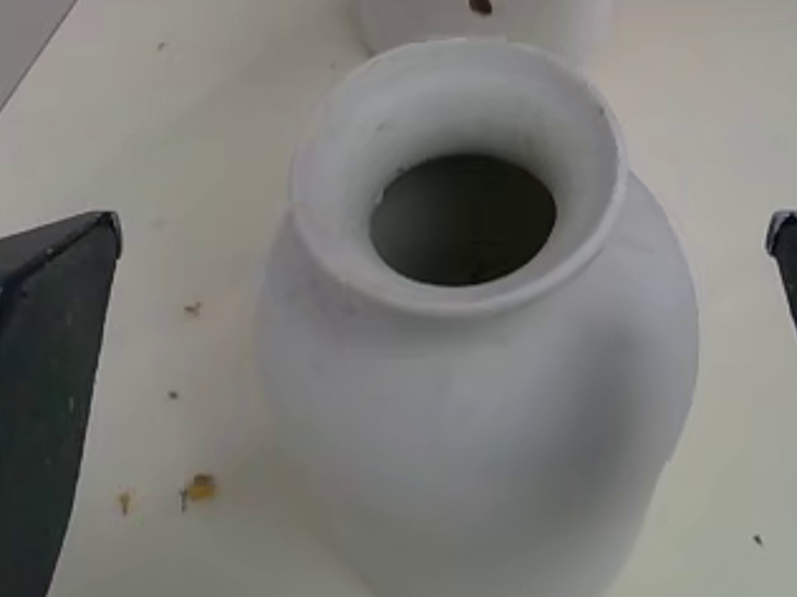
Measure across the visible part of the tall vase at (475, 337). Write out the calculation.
Physical span ≈ 6.7 cm
Opposite edges: (262, 284), (693, 392)
Apparent span = √((693 - 262)² + (392 - 284)²) = 444 px
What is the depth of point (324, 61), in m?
0.317
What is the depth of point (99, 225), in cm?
10.0
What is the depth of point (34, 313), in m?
0.079
